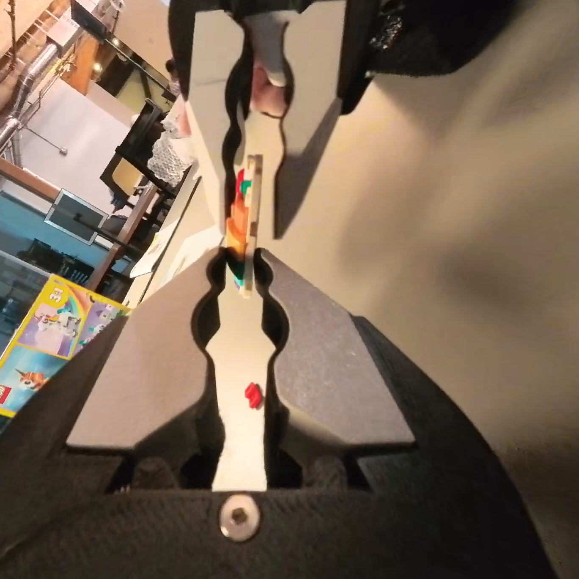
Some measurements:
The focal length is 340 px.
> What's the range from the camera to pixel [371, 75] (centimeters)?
30.3 centimeters.
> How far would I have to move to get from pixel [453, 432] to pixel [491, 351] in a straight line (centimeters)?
6.8 centimeters.
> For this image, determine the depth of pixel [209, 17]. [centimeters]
15.0 centimeters.
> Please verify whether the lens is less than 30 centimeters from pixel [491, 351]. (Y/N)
Y.
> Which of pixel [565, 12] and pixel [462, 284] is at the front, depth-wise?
Pixel [462, 284].
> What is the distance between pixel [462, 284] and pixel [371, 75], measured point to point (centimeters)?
24.0 centimeters.
